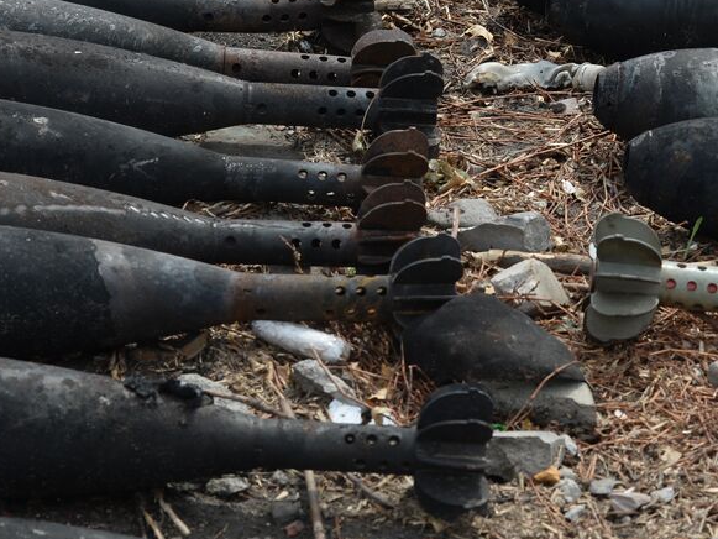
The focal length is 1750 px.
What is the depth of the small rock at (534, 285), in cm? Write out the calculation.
Edges: (490, 289), (565, 289)
Physical span ≈ 17.3 cm
Apparent span = 565 − 490 = 75 px
Distance = focal length × physical span ÷ apparent span = 1750 × 17.3 ÷ 75 = 403.7 cm
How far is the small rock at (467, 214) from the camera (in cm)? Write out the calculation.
Edges: (430, 223), (493, 206)
Physical span ≈ 16.1 cm
Apparent span = √((493 − 430)² + (223 − 206)²) = 65 px
Distance = focal length × physical span ÷ apparent span = 1750 × 16.1 ÷ 65 = 433.5 cm
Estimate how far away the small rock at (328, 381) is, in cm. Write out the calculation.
Edges: (290, 374), (355, 392)
Physical span ≈ 14.5 cm
Apparent span = √((355 − 290)² + (392 − 374)²) = 67 px
Distance = focal length × physical span ÷ apparent span = 1750 × 14.5 ÷ 67 = 378.7 cm
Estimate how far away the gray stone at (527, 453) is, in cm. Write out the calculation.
Edges: (487, 453), (568, 453)
Physical span ≈ 16.9 cm
Apparent span = 568 − 487 = 81 px
Distance = focal length × physical span ÷ apparent span = 1750 × 16.9 ÷ 81 = 365.1 cm
